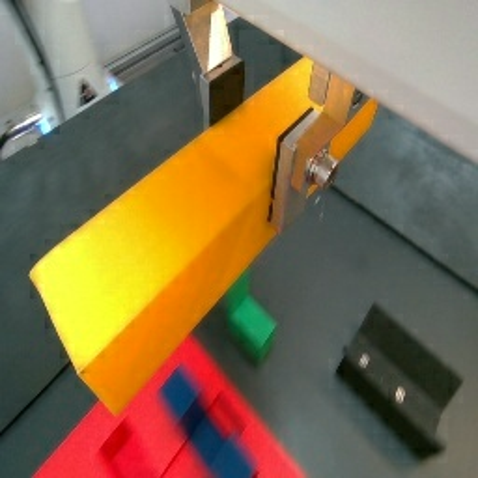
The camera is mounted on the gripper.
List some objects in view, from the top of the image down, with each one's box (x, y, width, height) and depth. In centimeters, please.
green block: [228, 297, 48, 67]; 38.2 cm
black metal bracket: [336, 304, 125, 153]; 38.7 cm
red plastic board: [35, 338, 269, 140]; 30.9 cm
blue block: [161, 368, 44, 67]; 27.7 cm
blue block: [190, 416, 34, 51]; 31.7 cm

